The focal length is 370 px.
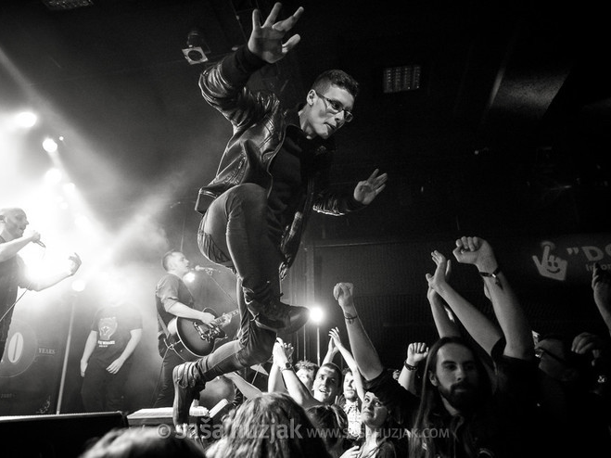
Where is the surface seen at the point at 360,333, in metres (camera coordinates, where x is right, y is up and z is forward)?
(0.36, -0.69, 2.49)

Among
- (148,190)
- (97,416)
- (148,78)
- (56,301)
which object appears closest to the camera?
(97,416)

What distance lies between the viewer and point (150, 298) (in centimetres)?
673

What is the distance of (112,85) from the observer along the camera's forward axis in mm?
5426

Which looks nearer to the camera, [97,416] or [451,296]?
[97,416]

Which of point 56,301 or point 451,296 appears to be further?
point 56,301

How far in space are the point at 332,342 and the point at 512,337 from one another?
333 centimetres

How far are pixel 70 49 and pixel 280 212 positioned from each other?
443cm

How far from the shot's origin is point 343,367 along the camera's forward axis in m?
6.35

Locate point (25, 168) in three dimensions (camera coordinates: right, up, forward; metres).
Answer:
(-4.86, 1.06, 6.44)

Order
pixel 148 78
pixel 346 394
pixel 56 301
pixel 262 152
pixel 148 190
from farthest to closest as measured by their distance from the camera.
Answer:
1. pixel 148 190
2. pixel 56 301
3. pixel 148 78
4. pixel 346 394
5. pixel 262 152

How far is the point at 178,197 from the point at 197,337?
4.23m

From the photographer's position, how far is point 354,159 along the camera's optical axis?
699 cm

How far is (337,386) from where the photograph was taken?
385 cm

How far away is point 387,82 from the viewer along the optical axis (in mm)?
5462

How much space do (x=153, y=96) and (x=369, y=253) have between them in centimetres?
456

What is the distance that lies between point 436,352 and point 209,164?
5.76 metres

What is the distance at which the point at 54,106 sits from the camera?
18.9ft

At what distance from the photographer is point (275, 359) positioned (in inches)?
134

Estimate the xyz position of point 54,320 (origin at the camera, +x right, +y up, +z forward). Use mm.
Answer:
(-4173, -1515, 6166)

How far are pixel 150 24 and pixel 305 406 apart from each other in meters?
4.52

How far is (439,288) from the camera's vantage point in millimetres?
2434

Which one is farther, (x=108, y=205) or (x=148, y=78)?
(x=108, y=205)
